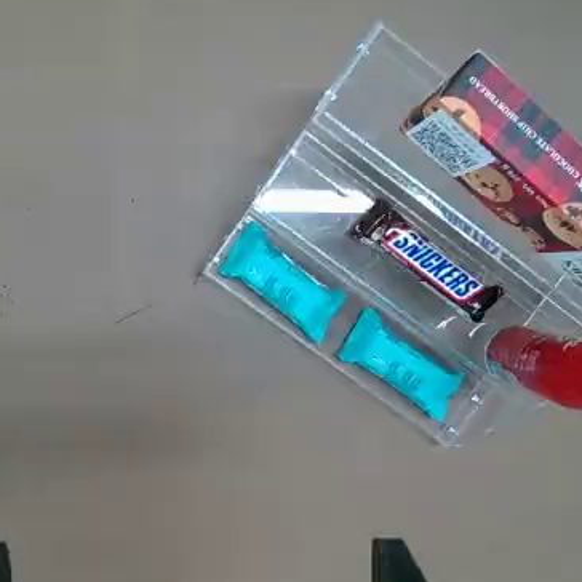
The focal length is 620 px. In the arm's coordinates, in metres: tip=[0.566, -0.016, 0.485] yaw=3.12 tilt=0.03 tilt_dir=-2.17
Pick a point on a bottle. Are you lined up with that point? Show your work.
Bottle: pixel (571, 371)
Spot straight below the gripper: (216, 337)
Offset right in the image ≈ 0.254 m
Offset up in the image ≈ -0.006 m
Image right, in the arm's axes = (cos(yaw), sin(yaw)) = (cos(3.12), sin(3.12)) = (-1.000, 0.022)
Image up, in the arm's axes = (-sin(yaw), cos(yaw)) = (-0.022, -1.000)
Move = offset right × image right + offset up × image up = 0.254 × (-1.000, 0.022) + (-0.006) × (-0.022, -1.000) = (-0.254, 0.012) m
Target = tip + move = (0.566, -0.016) + (-0.254, 0.012) = (0.312, -0.004) m
Distance to move = √((-0.254)² + 0.012²) = 0.254 m
Lined up (within 0.02 m)? 0.254 ≥ 0.02, so no
